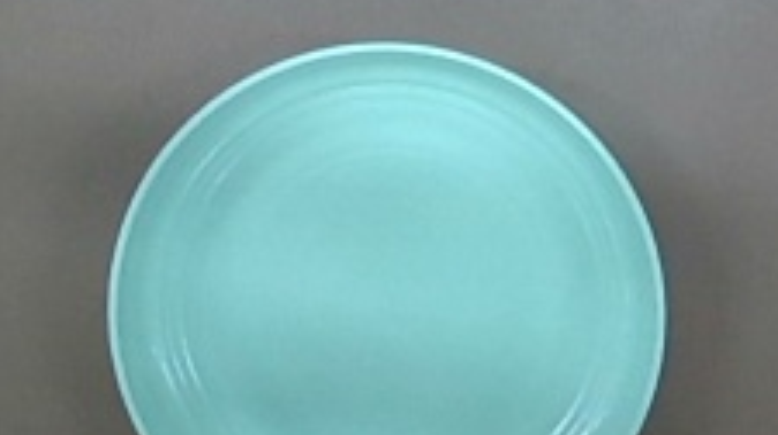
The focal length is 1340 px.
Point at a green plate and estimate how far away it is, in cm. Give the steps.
Location: (389, 274)
Endpoints: (112, 314), (662, 314)
Size in pixels = 662 - 112 = 550 px
True size ~ 19.7 cm
Depth = focal length * true size / size in pixels = 1340 * 19.7 / 550 = 48.0 cm
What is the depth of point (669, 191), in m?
0.50
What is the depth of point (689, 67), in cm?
49.0
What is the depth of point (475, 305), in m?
0.50
